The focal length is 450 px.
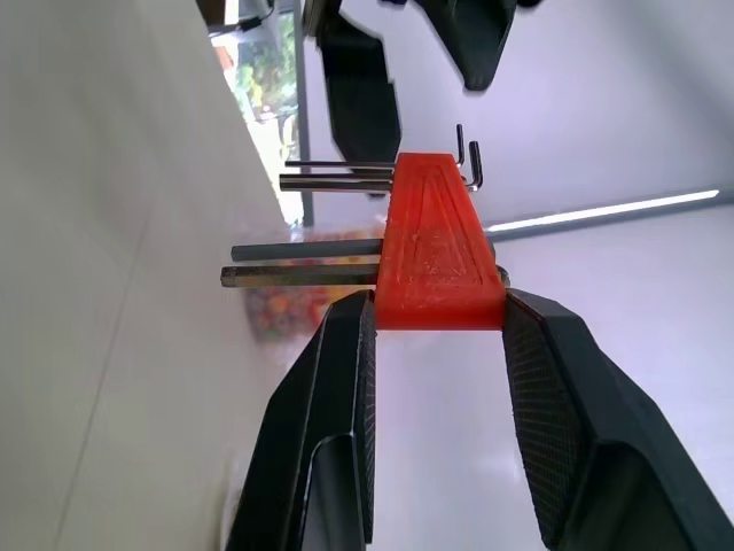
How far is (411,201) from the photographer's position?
124 millimetres

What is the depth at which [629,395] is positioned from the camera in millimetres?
64

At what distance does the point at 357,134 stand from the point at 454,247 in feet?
0.270

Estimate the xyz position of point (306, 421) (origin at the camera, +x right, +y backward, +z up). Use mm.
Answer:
(-7, -63, -20)

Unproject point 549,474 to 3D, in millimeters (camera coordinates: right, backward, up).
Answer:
(29, -69, -31)

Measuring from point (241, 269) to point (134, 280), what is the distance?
23.7cm

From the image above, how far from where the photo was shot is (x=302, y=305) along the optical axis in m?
0.518

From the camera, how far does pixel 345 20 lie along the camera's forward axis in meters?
0.173

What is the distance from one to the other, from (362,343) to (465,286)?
3.1cm

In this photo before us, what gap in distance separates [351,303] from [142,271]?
27.9cm

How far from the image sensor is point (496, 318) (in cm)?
9.5

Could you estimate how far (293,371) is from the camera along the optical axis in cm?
7.2

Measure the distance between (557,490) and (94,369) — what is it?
261 mm

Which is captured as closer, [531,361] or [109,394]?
[531,361]

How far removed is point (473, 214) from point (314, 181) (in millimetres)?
55

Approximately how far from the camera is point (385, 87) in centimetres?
17.4

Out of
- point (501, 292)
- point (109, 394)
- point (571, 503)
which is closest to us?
point (571, 503)

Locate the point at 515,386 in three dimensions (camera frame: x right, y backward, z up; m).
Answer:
(0.031, -0.089, -0.022)

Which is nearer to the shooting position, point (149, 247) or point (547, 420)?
point (547, 420)

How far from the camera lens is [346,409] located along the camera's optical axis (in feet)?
0.208

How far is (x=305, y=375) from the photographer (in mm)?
70

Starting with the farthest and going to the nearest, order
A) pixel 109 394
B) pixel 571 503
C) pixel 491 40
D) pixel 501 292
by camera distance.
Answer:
pixel 109 394
pixel 491 40
pixel 501 292
pixel 571 503

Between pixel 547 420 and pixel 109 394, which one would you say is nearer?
pixel 547 420
